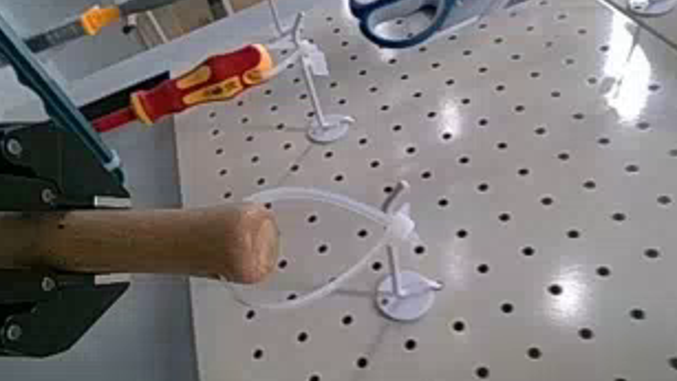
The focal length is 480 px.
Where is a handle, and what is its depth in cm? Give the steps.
Position in the image: (131, 243)
Endpoints: (124, 210), (124, 271)
Span in pixels = 271 − 210 = 61 px
Actual span ≈ 1.4 cm
Depth = focal length × actual span / span in pixels = 480 × 1.4 / 61 = 11.0 cm
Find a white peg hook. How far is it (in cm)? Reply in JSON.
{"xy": [400, 294], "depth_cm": 28.3}
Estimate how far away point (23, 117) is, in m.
0.59
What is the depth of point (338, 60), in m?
0.46
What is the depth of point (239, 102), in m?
0.46
